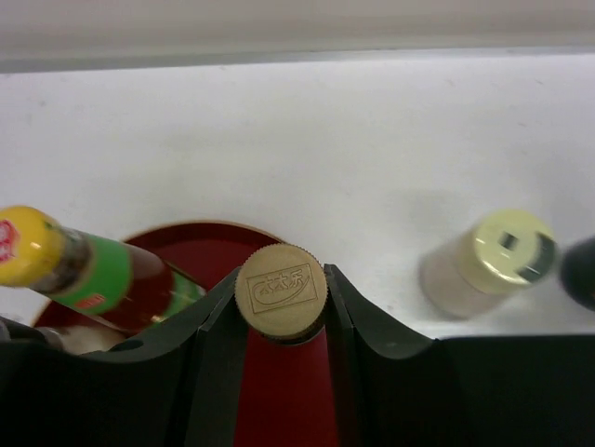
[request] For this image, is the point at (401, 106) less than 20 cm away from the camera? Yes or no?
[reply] No.
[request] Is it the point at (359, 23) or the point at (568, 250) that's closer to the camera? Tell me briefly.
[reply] The closer one is the point at (568, 250).
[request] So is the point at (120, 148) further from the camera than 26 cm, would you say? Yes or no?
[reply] Yes.
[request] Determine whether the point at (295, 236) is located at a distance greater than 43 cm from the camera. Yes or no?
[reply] No.
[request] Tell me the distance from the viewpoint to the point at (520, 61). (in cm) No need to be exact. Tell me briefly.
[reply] Estimated at 39 cm.
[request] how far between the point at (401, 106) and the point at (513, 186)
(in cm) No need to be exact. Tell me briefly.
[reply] My estimate is 13 cm.
